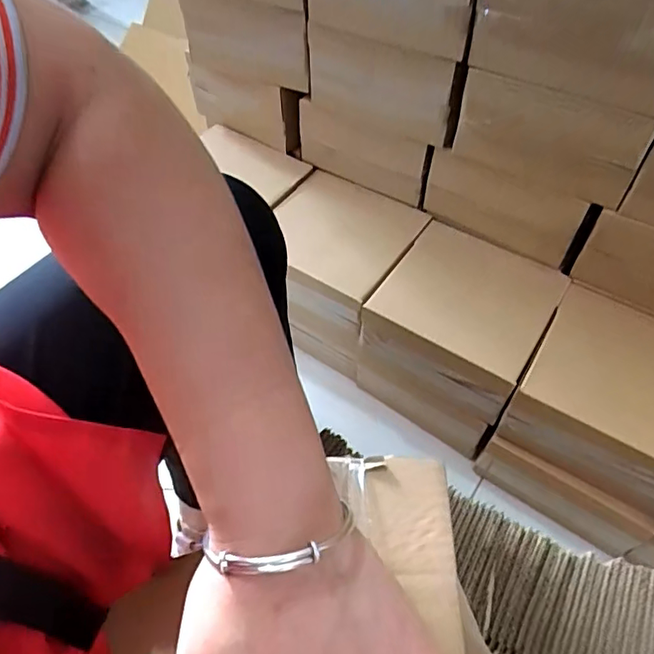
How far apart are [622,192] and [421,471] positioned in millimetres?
442

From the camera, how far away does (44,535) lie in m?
0.33

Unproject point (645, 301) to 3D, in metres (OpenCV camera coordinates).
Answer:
(0.374, -0.030, 0.615)

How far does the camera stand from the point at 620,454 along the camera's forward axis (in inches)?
22.13

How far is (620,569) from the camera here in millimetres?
438

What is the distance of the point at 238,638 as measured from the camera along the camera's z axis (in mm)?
206

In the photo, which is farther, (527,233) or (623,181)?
(527,233)

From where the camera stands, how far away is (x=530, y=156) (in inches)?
24.02

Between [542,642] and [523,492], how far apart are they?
29.8cm

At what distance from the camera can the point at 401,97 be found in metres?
0.63

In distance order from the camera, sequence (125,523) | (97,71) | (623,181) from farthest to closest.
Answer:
(623,181) → (125,523) → (97,71)

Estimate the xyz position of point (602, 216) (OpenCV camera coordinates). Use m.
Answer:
(0.310, -0.124, 0.590)

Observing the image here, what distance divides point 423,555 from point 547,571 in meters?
0.24

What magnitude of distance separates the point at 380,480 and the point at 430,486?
0.03 metres

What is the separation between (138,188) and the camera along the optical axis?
21.4 cm

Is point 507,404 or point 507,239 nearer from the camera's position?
point 507,404

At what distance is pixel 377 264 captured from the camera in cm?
67.9

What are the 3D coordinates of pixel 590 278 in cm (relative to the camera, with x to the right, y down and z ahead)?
(32.3, -5.9, 64.5)

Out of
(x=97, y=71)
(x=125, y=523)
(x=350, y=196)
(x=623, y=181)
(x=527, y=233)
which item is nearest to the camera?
(x=97, y=71)

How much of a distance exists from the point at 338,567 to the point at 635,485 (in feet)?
1.59

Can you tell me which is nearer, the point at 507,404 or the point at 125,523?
the point at 125,523

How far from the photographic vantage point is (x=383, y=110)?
0.66 metres

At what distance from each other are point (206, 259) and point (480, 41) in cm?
46.6
